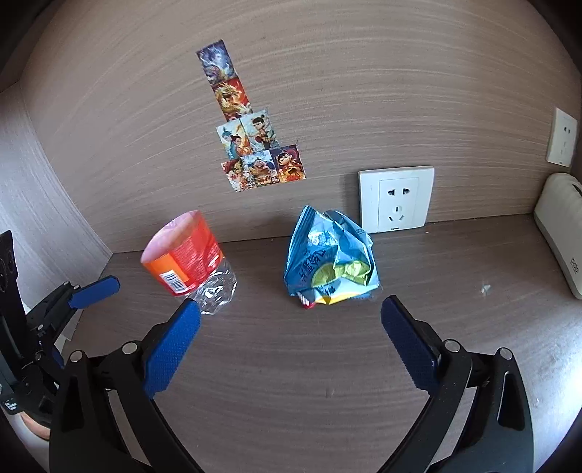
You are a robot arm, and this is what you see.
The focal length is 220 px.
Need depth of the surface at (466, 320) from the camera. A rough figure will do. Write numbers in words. fifteen centimetres
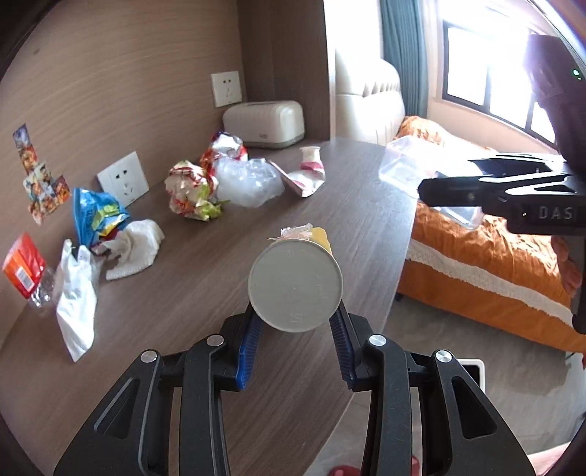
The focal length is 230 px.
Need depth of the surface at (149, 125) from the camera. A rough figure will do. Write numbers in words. thirty-one centimetres
